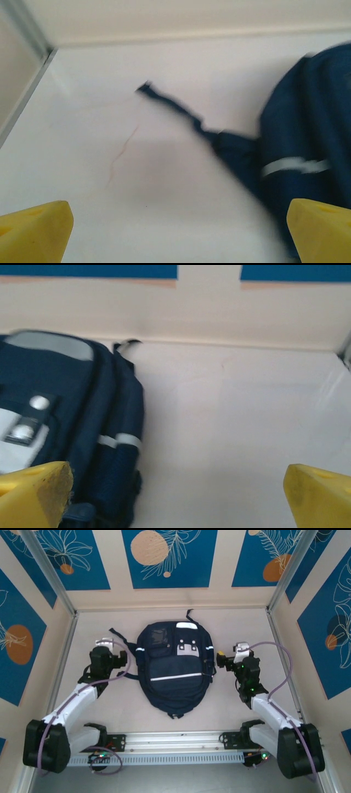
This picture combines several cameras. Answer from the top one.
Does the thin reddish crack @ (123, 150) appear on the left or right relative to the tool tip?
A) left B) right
A) left
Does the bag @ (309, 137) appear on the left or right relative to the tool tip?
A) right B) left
A) right
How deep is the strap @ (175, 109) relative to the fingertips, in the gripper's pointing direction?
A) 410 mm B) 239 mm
B) 239 mm
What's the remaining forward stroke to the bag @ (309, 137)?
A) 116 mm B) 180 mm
A) 116 mm
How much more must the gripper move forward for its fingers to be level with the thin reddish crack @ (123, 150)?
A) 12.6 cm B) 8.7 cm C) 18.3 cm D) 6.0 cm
C) 18.3 cm
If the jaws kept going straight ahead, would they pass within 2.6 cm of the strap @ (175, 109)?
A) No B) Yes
A) No
